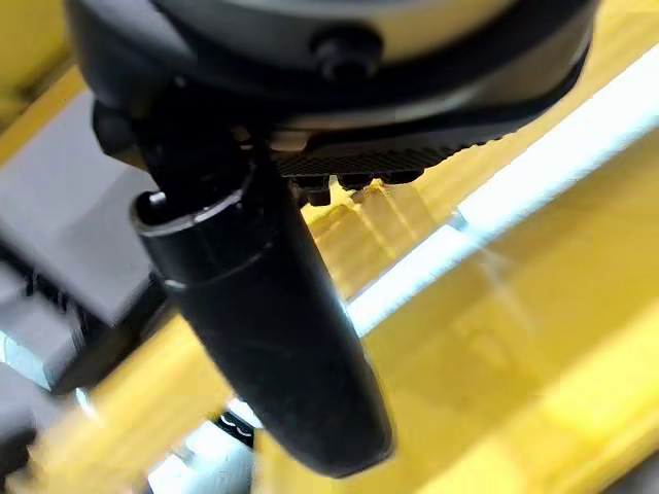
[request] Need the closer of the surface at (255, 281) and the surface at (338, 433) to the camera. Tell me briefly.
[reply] Looks like the surface at (255, 281).
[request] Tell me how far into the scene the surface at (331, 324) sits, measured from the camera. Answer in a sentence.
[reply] It's roughly 7.1 cm from the lens.
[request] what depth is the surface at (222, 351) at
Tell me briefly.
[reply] Estimated at 6.7 cm.
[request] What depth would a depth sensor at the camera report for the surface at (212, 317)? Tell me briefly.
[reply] Close to 6.4 cm.
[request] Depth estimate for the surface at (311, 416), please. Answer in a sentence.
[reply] The surface at (311, 416) sits about 7.7 cm away.
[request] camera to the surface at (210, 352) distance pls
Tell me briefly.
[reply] Estimated at 6.9 cm.
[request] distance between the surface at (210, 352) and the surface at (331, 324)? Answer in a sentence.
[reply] I'd say 2.8 cm.
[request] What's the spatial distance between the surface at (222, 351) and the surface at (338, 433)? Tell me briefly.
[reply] Approximately 3.9 cm.
